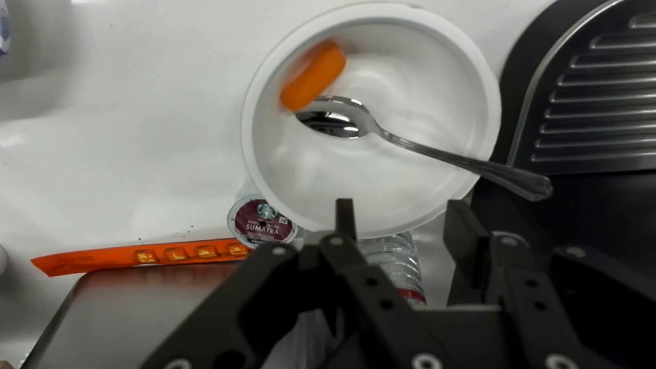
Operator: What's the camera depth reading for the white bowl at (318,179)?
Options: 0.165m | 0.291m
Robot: 0.291m
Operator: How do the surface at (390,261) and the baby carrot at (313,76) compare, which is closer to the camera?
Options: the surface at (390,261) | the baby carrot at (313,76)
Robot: the baby carrot at (313,76)
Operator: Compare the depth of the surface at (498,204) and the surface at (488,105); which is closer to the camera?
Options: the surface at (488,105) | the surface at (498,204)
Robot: the surface at (488,105)
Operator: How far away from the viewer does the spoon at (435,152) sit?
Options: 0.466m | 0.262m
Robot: 0.262m
